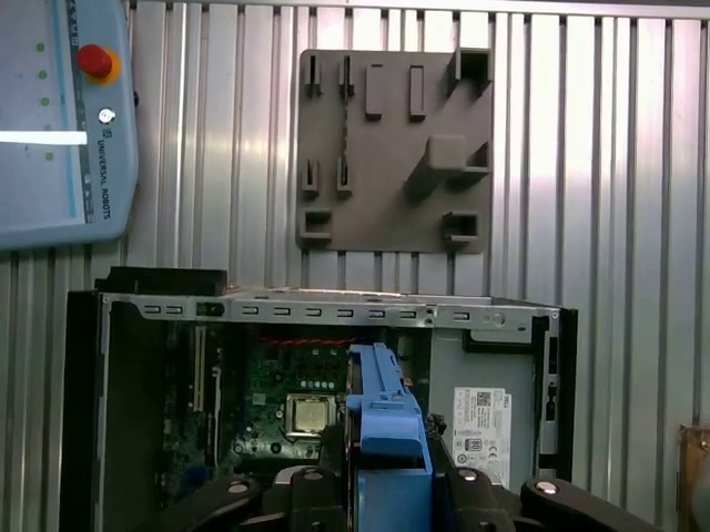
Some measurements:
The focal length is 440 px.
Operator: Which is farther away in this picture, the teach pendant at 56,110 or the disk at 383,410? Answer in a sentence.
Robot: When the teach pendant at 56,110 and the disk at 383,410 are compared by camera distance, the farther is the teach pendant.
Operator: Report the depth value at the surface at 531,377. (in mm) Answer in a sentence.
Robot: By my estimate, the surface at 531,377 is 321mm from the camera.
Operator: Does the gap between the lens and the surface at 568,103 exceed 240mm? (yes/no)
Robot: yes
